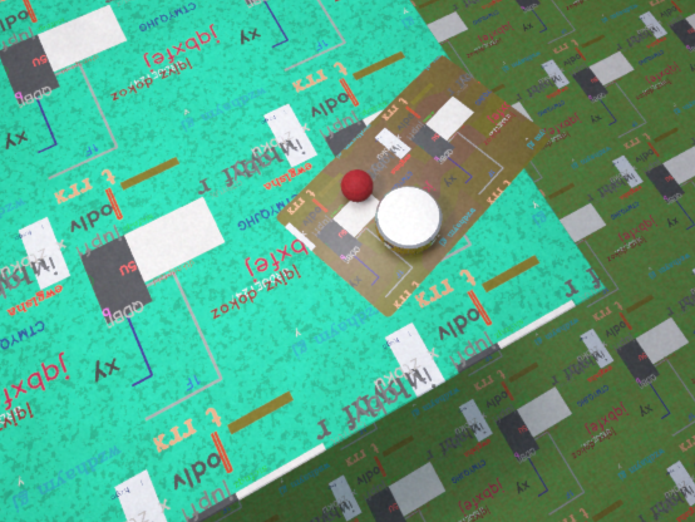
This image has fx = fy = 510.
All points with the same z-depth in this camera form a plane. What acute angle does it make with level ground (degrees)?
16 deg
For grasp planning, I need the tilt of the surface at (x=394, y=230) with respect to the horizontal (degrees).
0 deg
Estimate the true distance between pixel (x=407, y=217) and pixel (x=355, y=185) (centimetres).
8 centimetres
